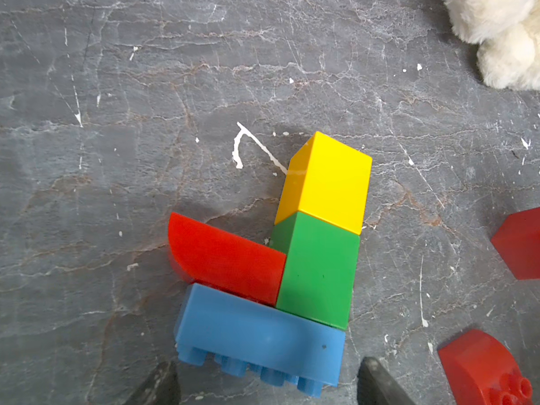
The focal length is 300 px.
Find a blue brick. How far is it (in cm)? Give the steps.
Pixel: (248, 331)
Opposite edges: (179, 319), (340, 368)
Size in the image = sqrt((340 - 179)^2 + (368 - 319)^2) = 168 px
True size ≈ 6.5 cm
Depth = focal length * true size / size in the image = 300 * 6.5 / 168 = 11.6 cm
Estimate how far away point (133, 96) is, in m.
0.15
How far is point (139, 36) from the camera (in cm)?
15.8
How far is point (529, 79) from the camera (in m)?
0.24
